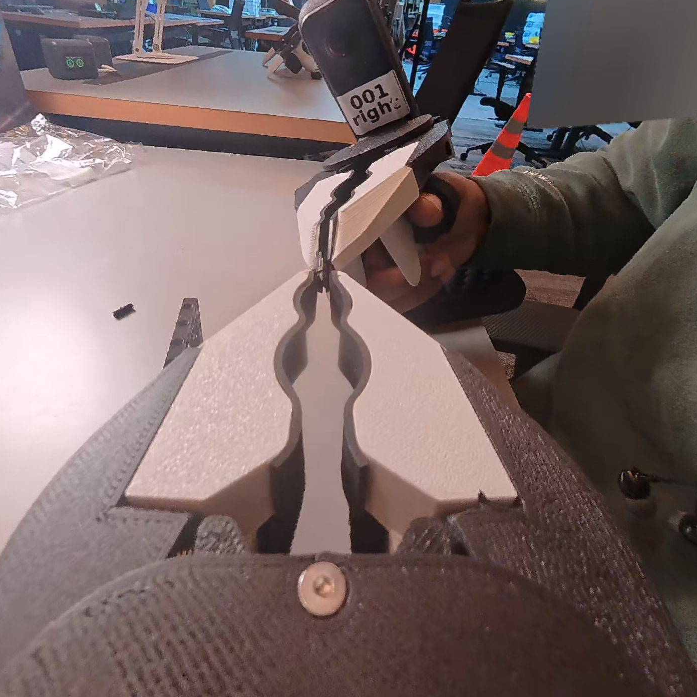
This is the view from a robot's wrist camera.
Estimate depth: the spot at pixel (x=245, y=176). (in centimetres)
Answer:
56.4 cm
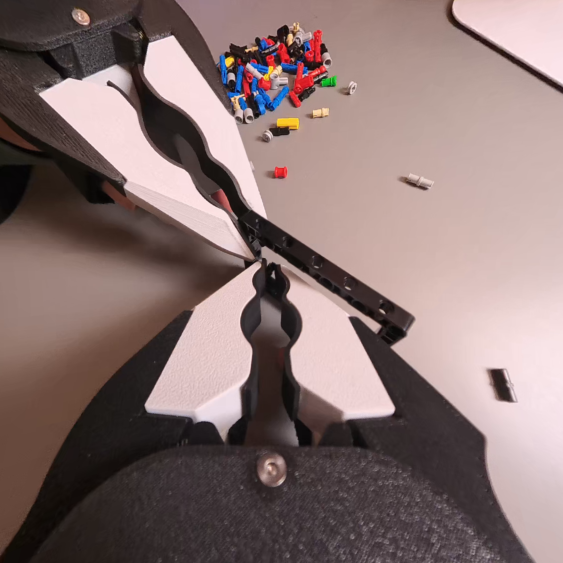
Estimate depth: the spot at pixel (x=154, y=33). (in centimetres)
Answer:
11.5 cm
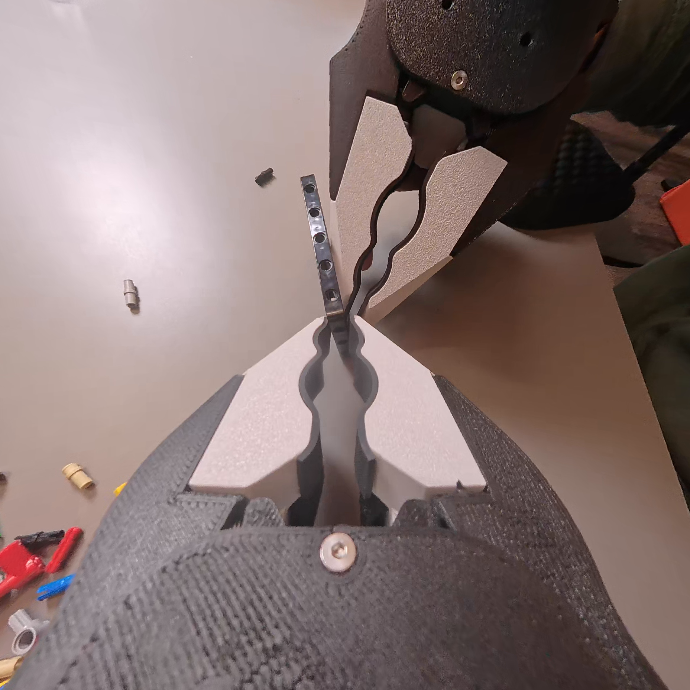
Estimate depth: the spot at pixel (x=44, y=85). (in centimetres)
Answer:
21.7 cm
